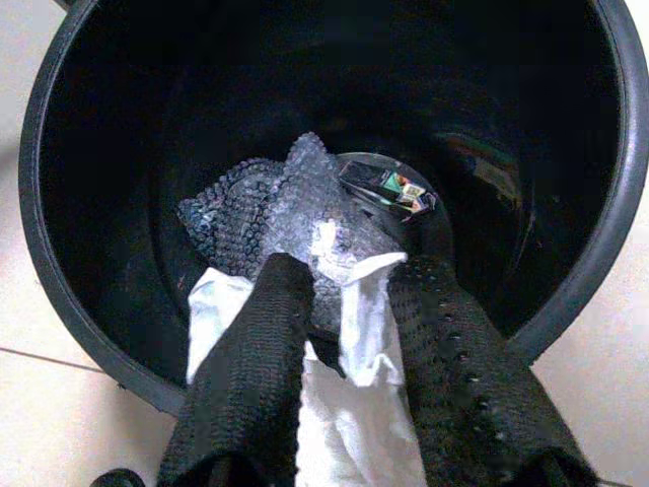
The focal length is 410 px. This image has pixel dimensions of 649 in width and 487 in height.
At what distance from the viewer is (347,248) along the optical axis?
336 mm

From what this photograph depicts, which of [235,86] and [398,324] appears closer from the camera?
[398,324]

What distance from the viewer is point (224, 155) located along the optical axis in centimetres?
31.6

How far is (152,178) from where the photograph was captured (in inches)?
10.53

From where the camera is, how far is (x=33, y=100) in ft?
0.62

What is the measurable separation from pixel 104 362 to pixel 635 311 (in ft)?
1.23

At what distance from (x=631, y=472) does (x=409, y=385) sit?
0.34 metres

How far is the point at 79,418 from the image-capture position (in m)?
0.38

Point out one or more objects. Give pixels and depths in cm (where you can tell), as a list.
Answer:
- white tissue (345, 407)
- bin (597, 232): 13.0 cm

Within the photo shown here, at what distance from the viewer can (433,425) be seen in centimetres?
6.5

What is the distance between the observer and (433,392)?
2.60 inches

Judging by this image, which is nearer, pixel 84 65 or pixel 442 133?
pixel 84 65

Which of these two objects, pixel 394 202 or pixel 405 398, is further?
pixel 394 202

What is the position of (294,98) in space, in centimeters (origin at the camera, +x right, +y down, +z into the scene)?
(-2.4, -11.0, 32.0)

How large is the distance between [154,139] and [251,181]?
86mm

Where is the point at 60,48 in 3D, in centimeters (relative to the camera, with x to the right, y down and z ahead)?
(-12.4, -8.9, 19.1)

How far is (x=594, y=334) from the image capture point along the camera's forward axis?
32.9cm

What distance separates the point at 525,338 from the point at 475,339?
0.07 meters
